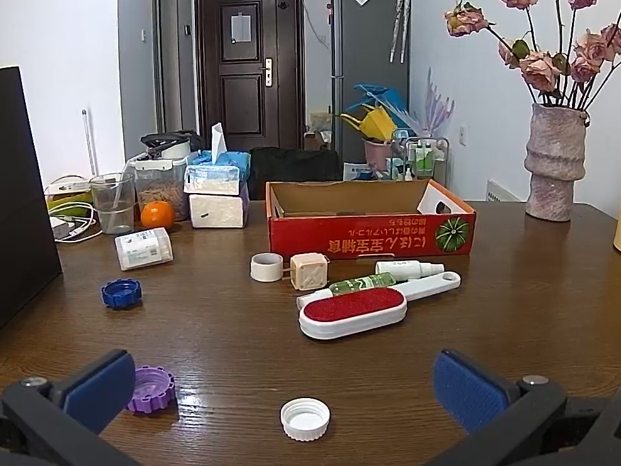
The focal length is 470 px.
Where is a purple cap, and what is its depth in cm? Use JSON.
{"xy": [153, 383], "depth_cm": 42.2}
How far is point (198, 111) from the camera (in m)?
5.02
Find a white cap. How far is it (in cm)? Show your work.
Position in the image: (303, 417)
Edge pixels: (281, 419), (329, 419)
Size in the image = 329 − 281 = 48 px
Physical size ≈ 4.1 cm
Distance from the camera = focal length × physical size / size in the image = 470 × 4.1 / 48 = 40.1 cm
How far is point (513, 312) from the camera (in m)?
0.54
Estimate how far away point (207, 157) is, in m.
0.87
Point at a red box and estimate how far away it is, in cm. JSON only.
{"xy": [338, 219], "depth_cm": 69.0}
